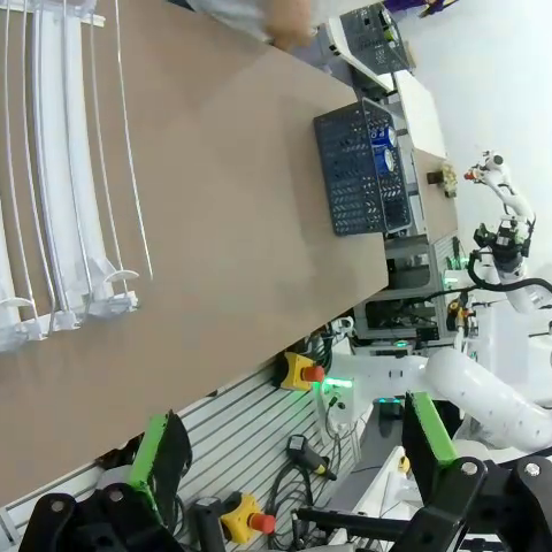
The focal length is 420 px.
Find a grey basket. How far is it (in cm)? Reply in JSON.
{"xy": [369, 204], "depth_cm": 86.2}
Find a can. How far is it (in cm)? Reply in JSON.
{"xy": [384, 135], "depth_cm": 94.2}
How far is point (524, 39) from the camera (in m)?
2.69
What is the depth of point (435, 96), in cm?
328.7
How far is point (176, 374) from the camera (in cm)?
51.6
